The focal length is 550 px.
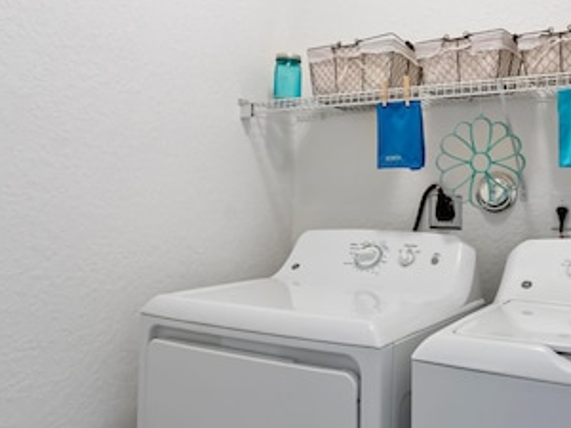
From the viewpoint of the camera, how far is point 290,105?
182 centimetres

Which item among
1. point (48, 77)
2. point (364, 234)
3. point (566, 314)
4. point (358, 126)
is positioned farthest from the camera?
point (358, 126)

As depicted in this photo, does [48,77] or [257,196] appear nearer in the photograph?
[48,77]

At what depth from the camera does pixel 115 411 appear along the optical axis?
157cm

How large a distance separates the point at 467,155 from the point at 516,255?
0.44 meters

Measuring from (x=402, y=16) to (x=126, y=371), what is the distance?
4.58ft

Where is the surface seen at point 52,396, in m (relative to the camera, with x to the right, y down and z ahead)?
(-0.51, 0.41, 1.43)

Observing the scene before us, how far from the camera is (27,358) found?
1384 mm

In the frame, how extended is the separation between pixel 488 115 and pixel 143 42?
1.04 m

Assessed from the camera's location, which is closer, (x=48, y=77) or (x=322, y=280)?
(x=48, y=77)

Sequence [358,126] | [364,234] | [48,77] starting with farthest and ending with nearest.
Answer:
[358,126] > [364,234] > [48,77]

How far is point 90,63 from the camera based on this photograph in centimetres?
146

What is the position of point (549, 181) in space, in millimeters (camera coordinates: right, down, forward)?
(794, -95, 1542)

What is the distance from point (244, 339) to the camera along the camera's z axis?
4.08 feet

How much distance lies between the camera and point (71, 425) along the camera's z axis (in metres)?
1.48

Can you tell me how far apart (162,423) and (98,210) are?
0.54m

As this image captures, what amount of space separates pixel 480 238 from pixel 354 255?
418mm

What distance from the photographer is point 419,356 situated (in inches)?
39.0

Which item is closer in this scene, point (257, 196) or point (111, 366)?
point (111, 366)

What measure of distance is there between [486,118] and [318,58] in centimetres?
57

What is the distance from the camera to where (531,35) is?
139 centimetres

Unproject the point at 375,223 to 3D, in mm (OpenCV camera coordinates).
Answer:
(325, 31, 1919)

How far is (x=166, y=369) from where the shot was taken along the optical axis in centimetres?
137
